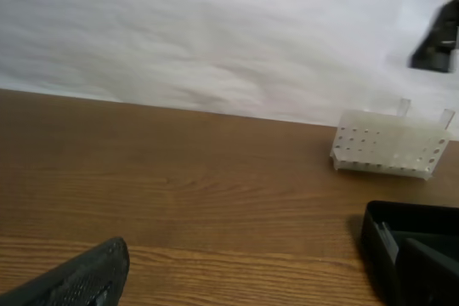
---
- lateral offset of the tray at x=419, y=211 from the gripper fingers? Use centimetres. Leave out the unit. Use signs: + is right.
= +19.6
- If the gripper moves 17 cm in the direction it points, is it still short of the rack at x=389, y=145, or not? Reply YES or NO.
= YES.
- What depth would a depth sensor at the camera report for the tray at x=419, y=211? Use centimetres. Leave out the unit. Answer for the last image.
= 34.9
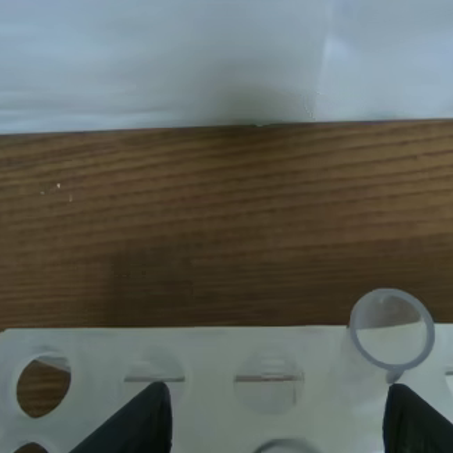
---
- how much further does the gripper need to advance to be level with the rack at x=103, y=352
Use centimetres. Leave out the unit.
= 2.7
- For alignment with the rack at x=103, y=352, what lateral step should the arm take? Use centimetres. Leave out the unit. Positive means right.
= -4.9
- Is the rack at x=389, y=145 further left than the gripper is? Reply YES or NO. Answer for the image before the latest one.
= NO.
